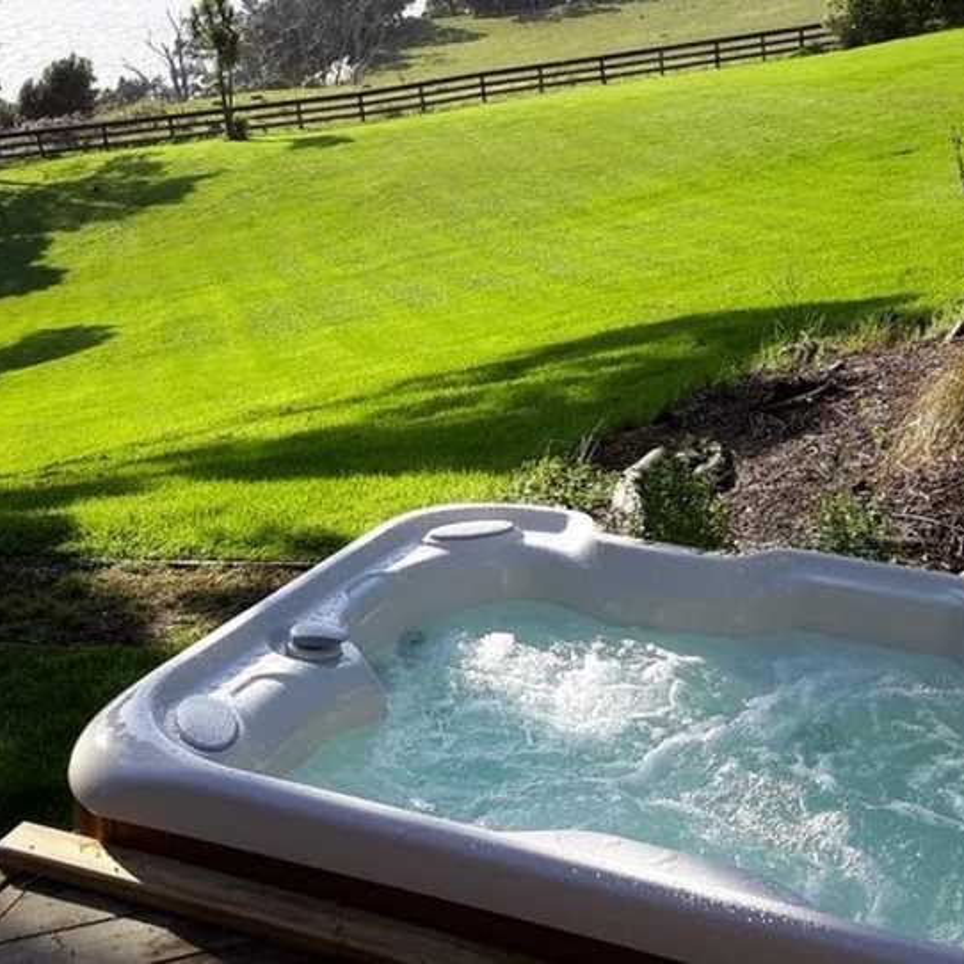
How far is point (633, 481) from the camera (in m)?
4.973
